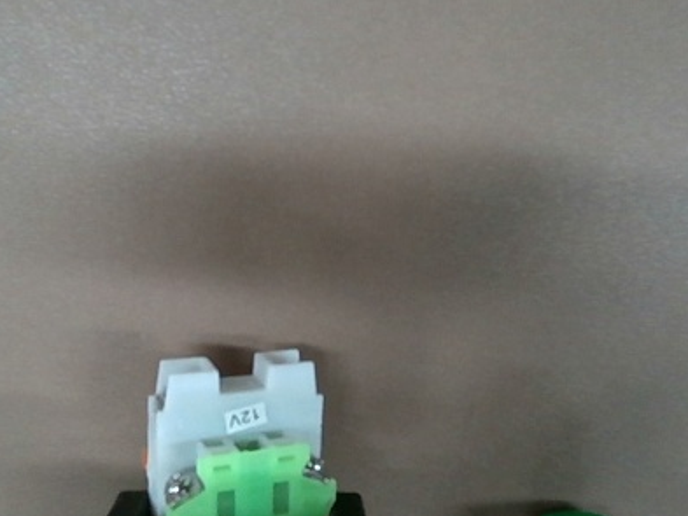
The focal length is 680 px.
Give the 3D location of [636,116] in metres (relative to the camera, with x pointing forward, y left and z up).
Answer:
(0.165, -0.067, 0.032)

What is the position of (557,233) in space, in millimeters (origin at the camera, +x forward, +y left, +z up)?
(167, -50, 6)

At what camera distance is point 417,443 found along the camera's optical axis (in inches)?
6.74

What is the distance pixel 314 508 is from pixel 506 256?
7.4 cm

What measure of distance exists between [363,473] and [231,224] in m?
0.071

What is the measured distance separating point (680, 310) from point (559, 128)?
55 mm

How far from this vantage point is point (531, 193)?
16.5cm

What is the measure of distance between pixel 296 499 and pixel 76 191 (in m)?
0.085

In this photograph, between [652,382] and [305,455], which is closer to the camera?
[305,455]

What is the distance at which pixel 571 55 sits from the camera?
0.161 meters

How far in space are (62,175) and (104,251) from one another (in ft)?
0.064

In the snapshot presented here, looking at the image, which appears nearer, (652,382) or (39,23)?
(39,23)

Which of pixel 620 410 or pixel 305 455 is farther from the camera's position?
pixel 620 410

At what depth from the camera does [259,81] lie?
154 mm

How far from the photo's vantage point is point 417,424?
17.1 centimetres

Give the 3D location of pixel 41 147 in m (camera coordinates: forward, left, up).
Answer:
(0.151, 0.069, 0.025)

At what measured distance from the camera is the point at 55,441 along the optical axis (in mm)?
161

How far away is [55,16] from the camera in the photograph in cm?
14.7

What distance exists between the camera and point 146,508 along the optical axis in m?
0.144

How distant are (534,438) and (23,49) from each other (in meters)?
0.154

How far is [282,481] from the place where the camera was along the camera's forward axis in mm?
137
